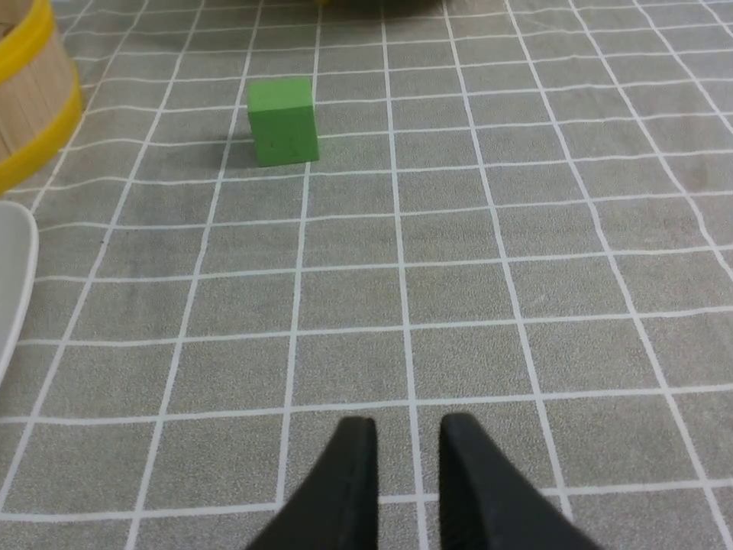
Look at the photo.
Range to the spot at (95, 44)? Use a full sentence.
As far as I can tell, the spot at (95, 44) is 509mm from the camera.
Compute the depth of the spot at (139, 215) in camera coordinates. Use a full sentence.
As far as I can tell, the spot at (139, 215) is 353mm from the camera.
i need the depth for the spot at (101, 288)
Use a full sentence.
From the viewpoint of this photo, the spot at (101, 288) is 313mm away.
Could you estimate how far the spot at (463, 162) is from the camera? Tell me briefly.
The depth of the spot at (463, 162) is 373mm.
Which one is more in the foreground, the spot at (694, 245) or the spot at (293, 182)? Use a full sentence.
In the comparison between the spot at (694, 245) and the spot at (293, 182), the closer to the camera is the spot at (694, 245).
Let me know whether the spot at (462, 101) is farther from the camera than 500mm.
No
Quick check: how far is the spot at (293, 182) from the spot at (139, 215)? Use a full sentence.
The direct distance between the spot at (293, 182) and the spot at (139, 215) works out to 80mm.
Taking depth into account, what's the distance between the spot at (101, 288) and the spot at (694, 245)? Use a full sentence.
The direct distance between the spot at (101, 288) and the spot at (694, 245) works out to 267mm.
